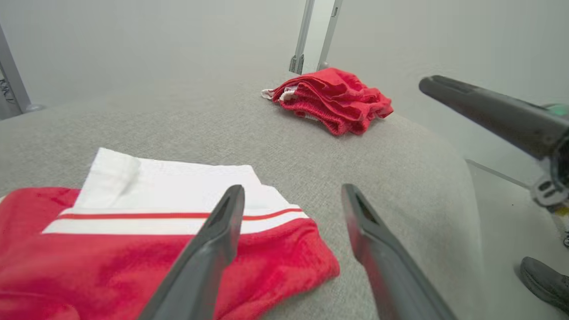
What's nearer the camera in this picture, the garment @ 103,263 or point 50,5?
the garment @ 103,263
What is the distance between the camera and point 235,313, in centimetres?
11.8 centimetres
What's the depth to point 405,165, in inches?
12.7 inches
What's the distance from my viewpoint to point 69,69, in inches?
20.4 inches
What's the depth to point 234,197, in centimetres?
9.6 centimetres
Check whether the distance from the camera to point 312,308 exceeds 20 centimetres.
no
